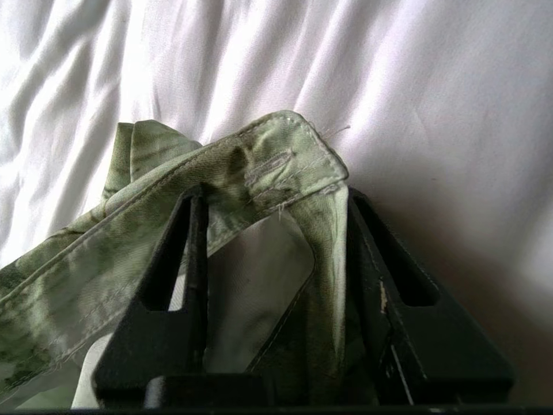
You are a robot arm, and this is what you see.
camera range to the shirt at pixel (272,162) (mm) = 94
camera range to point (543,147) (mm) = 108
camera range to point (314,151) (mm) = 88
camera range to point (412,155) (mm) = 123
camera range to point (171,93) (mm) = 167
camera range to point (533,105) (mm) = 108
